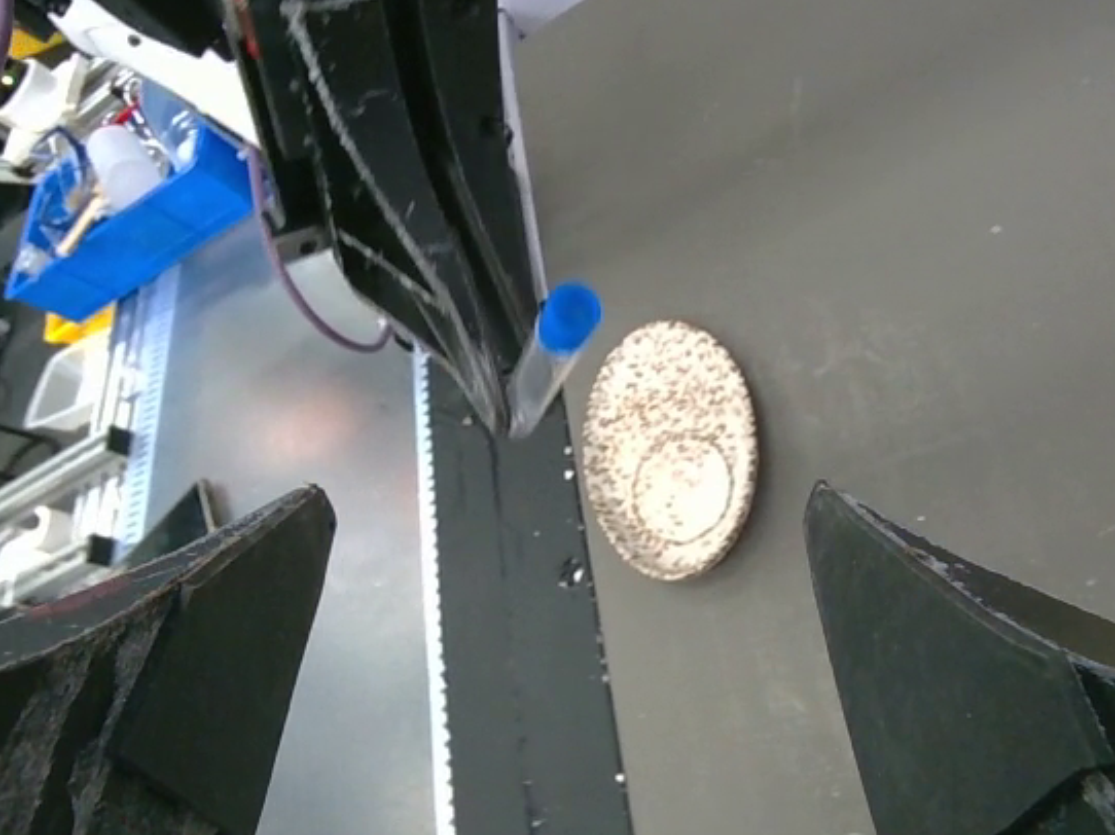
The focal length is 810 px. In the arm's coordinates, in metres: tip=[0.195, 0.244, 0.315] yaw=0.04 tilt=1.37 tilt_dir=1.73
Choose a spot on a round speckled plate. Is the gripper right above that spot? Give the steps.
Round speckled plate: pixel (667, 455)
Where the gripper would land: (880, 688)
Offset right in the picture: about -0.104 m
Offset up in the picture: about 0.142 m
Picture right, in the arm's axes = (cos(yaw), sin(yaw)) = (cos(0.04), sin(0.04)) = (0.999, 0.040)
Picture up, in the arm's axes = (-sin(yaw), cos(yaw)) = (-0.040, 0.999)
Move = offset right * picture right + offset up * picture up = -0.104 * (0.999, 0.040) + 0.142 * (-0.040, 0.999) = (-0.110, 0.138) m
Goal = tip + move = (0.195, 0.244) + (-0.110, 0.138) = (0.085, 0.382) m
Distance to move = sqrt((-0.110)^2 + 0.138^2) = 0.176 m
Lined up (within 0.02 m)? 0.176 >= 0.02, so no
